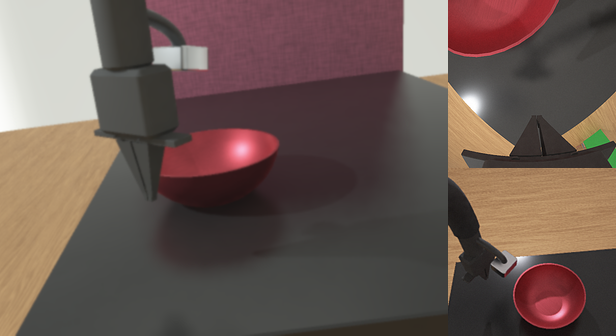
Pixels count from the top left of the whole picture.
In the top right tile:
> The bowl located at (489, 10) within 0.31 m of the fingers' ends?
Yes
